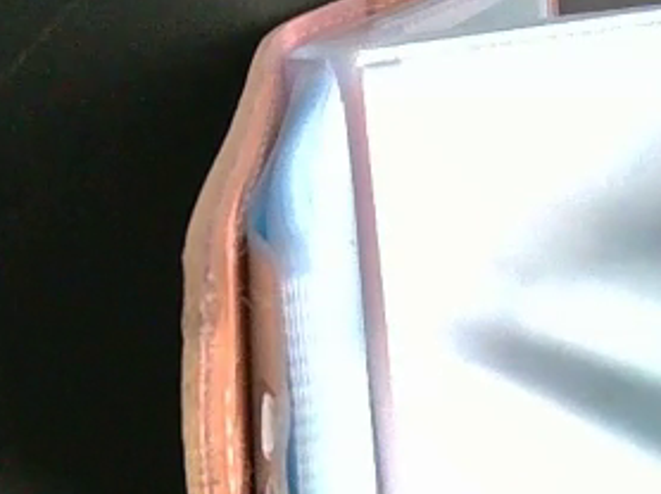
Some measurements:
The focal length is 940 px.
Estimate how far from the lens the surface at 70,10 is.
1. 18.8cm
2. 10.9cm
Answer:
2
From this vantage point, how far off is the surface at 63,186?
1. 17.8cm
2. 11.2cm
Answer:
2
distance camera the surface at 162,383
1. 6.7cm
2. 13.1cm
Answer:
2
